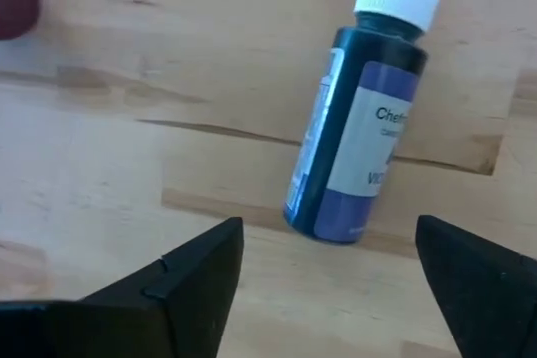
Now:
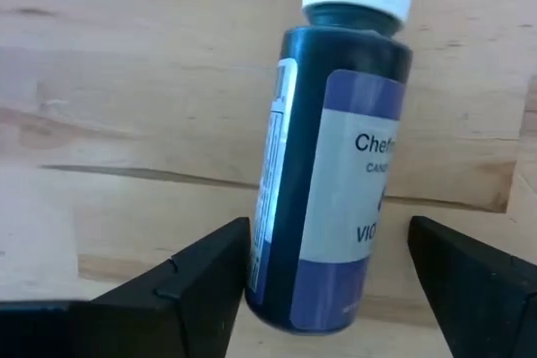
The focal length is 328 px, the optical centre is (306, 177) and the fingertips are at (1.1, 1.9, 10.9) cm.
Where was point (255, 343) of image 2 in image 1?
[290, 265]
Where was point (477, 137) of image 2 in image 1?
[473, 115]
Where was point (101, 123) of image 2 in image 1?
[185, 89]
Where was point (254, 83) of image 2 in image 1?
[309, 62]
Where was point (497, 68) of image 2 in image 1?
[494, 62]
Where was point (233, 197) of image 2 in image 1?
[279, 150]
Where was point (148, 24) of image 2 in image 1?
[228, 17]
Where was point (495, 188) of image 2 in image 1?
[484, 155]
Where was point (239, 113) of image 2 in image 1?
[293, 86]
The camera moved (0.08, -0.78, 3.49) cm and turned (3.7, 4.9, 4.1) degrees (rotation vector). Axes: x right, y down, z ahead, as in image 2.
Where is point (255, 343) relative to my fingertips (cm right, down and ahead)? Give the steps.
Same point in image 1: (290, 265)
Lens distortion: small
Corrected for the turn = (290, 265) rotated by (-3.7, -4.9, -4.1) degrees = (268, 291)
Shift in y = 291 - 343 = -52 px
Pixels from centre = 291 - 177 = 114 px
Depth = (focal length × move down - pixels from centre × move ahead) / shift = (328 × (-0.78) - 114 × 3.49) / (-52) = (-255.84 - 397.86) / (-52) = -653.7 / (-52) = 12.6 cm
Right of the camera = (x - centre x) × depth / focal length = (255 - 306) × 12.6 / 328 = -2.0 cm
Down from the camera = (y - centre y) × depth / focal length = (343 - 177) × 12.6 / 328 = 6.4 cm
Offset = (right, down, depth) - fingertips = (-2.0, 6.4, 12.6) - (1.1, 1.9, 10.9) = (-3.1, 4.5, 1.7) cm
Between the fingers? no
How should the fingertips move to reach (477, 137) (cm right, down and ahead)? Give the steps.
Same point in image 1: (473, 115)
Lens distortion: small
Corrected for the turn = (473, 115) rotated by (-3.7, -4.9, -4.1) degrees = (434, 128)
Shift in x = 434 - 477 = -43 px
Pixels from centre = 434 - 306 = 128 px
Depth = (focal length × move right - pixels from centre × move ahead) / shift = (328 × 0.08 - 128 × 3.49) / (-43) = (26.24 - 446.72) / (-43) = -420.48 / (-43) = 9.8 cm
Right of the camera = (x - centre x) × depth / focal length = (477 - 306) × 9.8 / 328 = 5.1 cm
Down from the camera = (y - centre y) × depth / focal length = (137 - 177) × 9.8 / 328 = -1.2 cm
Offset = (right, down, depth) - fingertips = (5.1, -1.2, 9.8) - (1.1, 1.9, 10.9) = (4.0, -3.1, -1.1) cm
Between the fingers? no
